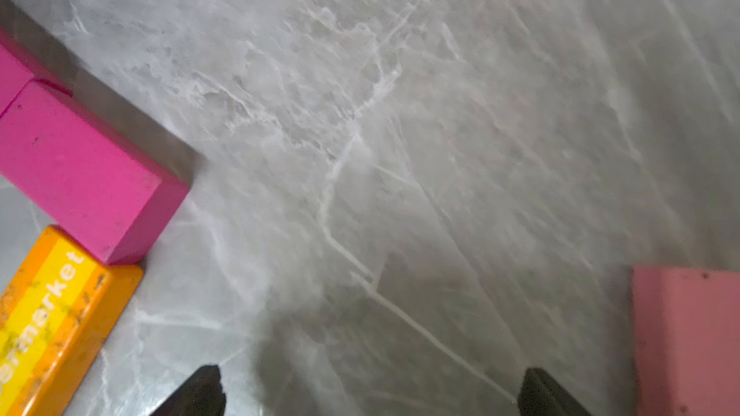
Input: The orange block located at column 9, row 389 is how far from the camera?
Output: 10.1 centimetres.
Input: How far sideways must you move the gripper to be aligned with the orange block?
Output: 10.4 centimetres left.
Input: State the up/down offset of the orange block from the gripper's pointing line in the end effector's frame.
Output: 0.6 centimetres down.
